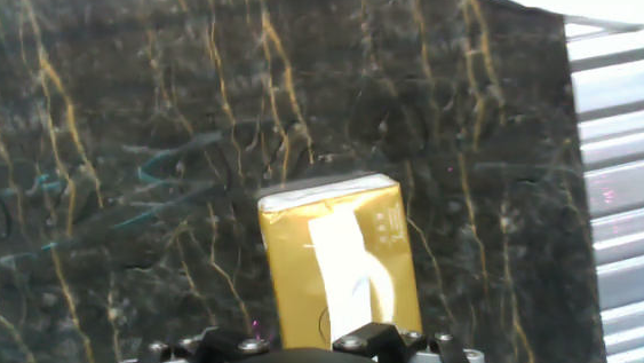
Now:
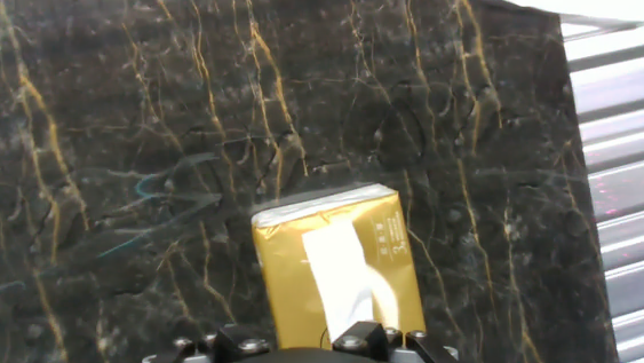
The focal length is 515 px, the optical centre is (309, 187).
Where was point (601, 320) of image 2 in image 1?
[590, 313]
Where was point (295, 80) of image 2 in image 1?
[304, 72]
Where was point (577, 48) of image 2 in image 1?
[579, 49]
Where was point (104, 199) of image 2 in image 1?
[118, 179]
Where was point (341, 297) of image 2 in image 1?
[342, 282]
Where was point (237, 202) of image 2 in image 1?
[244, 185]
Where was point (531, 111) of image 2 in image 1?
[532, 109]
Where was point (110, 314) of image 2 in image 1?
[121, 286]
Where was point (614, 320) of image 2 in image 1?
[603, 313]
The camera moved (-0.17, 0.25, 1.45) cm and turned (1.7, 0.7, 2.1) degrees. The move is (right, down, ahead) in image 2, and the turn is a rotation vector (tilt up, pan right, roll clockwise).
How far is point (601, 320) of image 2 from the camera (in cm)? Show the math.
Match in image 1: (590, 313)
Lens distortion: small
Without the rotation = (590, 313) rotated by (-1.7, -0.7, -2.1) degrees = (589, 318)
Shift in x = 589 − 601 = -12 px
Pixels from centre = 589 − 309 = 280 px
Depth = (focal length × move right − pixels from centre × move ahead) / shift = (515 × (-0.17) − 280 × 1.45) / (-12) = (-87.55 − 406) / (-12) = -493.55 / (-12) = 41.1 cm
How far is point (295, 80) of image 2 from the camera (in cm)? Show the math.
Match in image 1: (304, 72)
Lens distortion: small
Without the rotation = (304, 72) rotated by (-1.7, -0.7, -2.1) degrees = (294, 88)
Shift in y = 88 − 80 = 8 px, too small to triangulate
Estimated depth ≈ 35.3 cm
